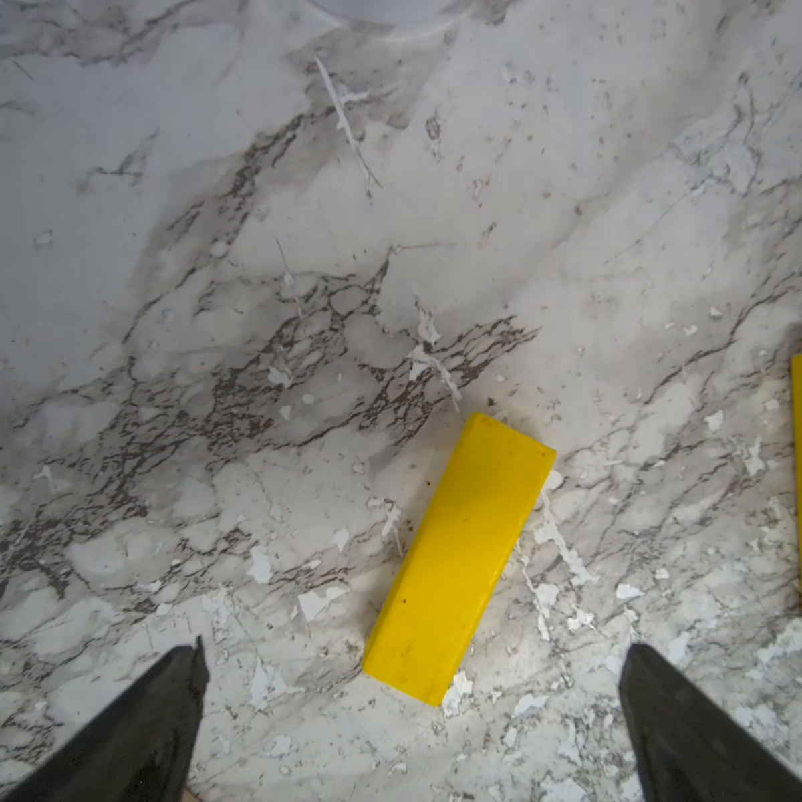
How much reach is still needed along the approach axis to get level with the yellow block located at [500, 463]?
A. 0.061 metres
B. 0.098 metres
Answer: A
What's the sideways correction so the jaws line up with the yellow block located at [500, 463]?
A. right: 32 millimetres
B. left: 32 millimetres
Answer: A
